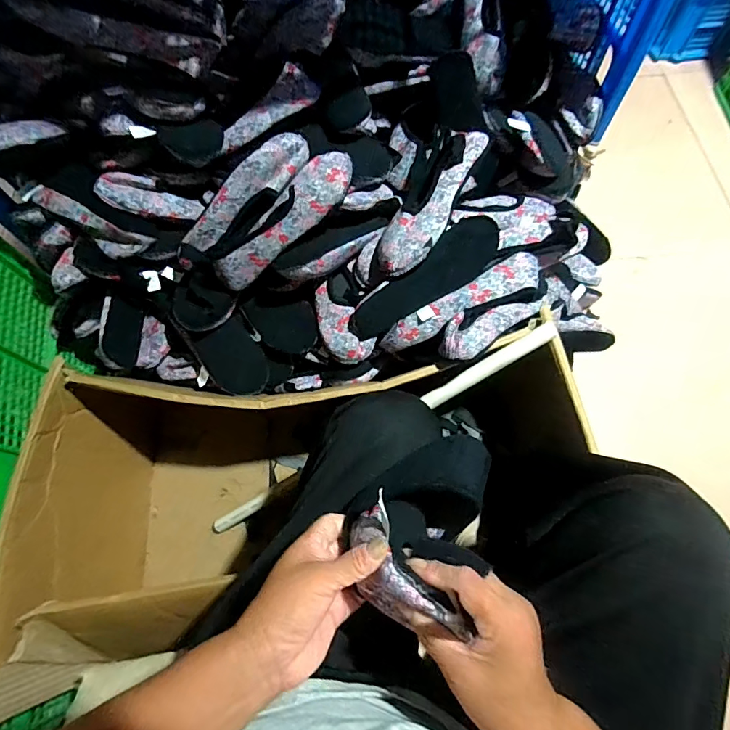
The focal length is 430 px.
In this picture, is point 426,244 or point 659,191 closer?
point 426,244

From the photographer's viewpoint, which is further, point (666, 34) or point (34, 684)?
point (666, 34)

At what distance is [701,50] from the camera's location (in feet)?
4.323

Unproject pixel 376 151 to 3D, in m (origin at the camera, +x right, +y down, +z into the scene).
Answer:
(0.018, -0.337, 0.684)

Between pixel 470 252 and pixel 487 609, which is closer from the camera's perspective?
pixel 487 609

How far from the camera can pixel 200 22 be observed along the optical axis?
2.201ft

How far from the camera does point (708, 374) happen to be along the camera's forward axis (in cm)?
123.7

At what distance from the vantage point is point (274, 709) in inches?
13.79

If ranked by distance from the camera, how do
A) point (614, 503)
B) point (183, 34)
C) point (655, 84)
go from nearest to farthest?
point (614, 503) < point (183, 34) < point (655, 84)

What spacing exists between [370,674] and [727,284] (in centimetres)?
138.5

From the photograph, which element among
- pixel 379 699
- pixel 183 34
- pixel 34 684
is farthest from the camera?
pixel 183 34

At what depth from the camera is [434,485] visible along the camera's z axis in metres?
0.378

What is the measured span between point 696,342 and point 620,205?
1.668 ft

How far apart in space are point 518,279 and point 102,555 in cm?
80.6

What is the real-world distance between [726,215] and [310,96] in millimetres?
1218

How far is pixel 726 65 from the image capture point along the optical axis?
4.396ft

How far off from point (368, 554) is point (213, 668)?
124 millimetres

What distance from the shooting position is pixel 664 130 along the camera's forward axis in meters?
1.297

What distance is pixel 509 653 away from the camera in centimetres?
27.8

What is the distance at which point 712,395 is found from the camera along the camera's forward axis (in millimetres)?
1217

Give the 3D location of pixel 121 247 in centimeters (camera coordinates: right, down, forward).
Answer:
(-36.2, -17.4, 64.5)

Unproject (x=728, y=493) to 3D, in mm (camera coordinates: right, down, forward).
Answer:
(934, 331, 1114)

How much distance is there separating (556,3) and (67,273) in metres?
0.877
